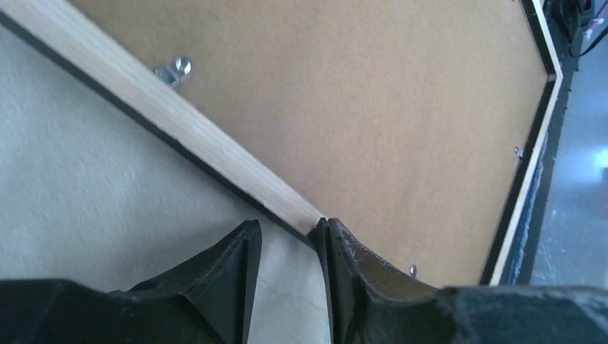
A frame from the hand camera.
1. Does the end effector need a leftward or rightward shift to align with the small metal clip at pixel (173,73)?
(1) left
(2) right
1
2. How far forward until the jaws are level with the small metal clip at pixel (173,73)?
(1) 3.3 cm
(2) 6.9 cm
1
